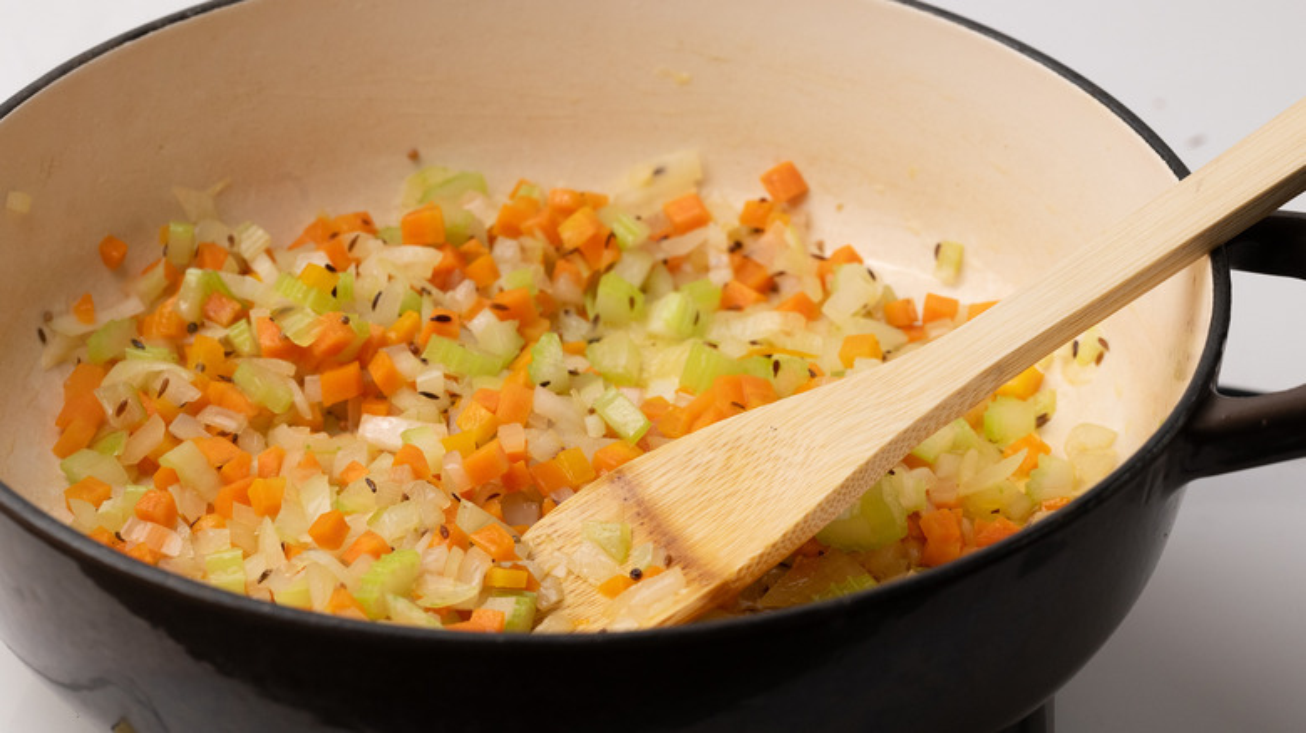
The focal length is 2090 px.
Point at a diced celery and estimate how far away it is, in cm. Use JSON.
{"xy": [868, 522], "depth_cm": 43.1}
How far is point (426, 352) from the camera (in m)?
0.48
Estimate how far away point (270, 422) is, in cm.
47.2
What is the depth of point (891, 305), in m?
0.50
